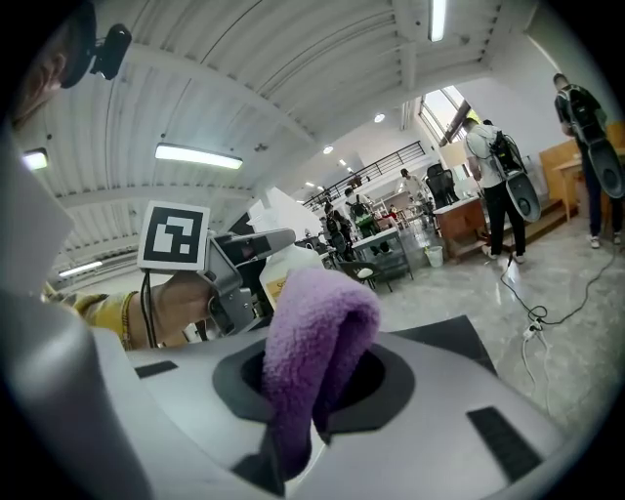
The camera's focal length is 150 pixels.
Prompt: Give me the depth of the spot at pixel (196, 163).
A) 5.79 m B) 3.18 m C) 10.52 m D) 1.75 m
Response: D)

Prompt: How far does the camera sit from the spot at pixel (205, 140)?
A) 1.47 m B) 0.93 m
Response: A)

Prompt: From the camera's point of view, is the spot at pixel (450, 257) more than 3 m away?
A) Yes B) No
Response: B)

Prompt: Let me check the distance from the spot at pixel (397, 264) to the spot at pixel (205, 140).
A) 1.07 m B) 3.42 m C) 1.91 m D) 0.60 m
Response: B)

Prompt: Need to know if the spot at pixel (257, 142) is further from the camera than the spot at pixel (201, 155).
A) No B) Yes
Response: B)

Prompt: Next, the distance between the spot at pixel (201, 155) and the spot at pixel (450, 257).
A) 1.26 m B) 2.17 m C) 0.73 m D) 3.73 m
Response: D)

